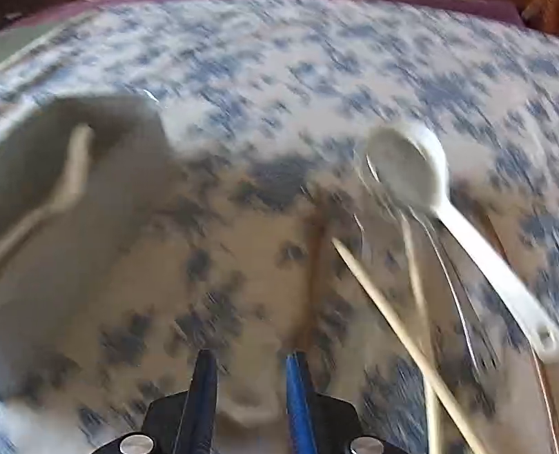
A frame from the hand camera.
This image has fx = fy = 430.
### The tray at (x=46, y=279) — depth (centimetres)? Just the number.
18.7

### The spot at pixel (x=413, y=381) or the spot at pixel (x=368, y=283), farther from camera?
spot at pixel (x=368, y=283)

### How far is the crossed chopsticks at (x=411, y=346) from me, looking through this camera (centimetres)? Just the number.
18.6

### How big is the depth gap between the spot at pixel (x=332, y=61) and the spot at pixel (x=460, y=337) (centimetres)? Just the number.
22.5

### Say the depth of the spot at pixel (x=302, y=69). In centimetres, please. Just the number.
40.3

